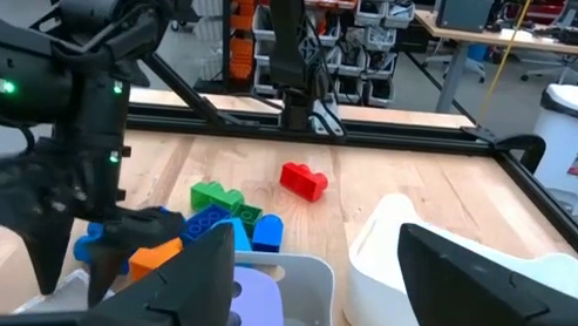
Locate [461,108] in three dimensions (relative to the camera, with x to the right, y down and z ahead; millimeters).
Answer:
(1357, -429, 3011)

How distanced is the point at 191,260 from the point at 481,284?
0.057 meters

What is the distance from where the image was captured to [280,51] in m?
0.586

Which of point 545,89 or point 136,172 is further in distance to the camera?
point 545,89

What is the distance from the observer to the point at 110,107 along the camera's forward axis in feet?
0.963

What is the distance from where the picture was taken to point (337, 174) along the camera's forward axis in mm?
594

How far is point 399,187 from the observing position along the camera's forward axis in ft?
1.891

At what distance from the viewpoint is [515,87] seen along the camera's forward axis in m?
3.569

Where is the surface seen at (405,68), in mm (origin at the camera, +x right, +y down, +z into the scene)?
(1131, -921, 3740)

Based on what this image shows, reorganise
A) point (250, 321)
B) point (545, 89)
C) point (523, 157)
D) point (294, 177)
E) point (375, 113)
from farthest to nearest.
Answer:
point (545, 89)
point (375, 113)
point (523, 157)
point (294, 177)
point (250, 321)

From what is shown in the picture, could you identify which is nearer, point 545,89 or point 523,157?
point 523,157

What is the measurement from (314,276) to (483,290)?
0.257 meters

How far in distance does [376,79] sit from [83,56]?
214.0cm

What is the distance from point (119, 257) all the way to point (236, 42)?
243.8 cm

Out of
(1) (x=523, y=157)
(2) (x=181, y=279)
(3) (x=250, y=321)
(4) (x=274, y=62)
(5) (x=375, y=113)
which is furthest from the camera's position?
(5) (x=375, y=113)

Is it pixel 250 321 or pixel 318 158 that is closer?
pixel 250 321

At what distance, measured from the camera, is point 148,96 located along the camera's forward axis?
761mm

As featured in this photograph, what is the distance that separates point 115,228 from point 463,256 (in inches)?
10.93

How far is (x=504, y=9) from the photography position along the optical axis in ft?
7.433

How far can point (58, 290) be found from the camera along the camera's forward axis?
36.1 cm

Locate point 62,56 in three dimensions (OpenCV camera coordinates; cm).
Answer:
(-15.8, -7.4, 26.2)

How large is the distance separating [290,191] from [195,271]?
1.540 ft

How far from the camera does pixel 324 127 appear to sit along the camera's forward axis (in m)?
0.677
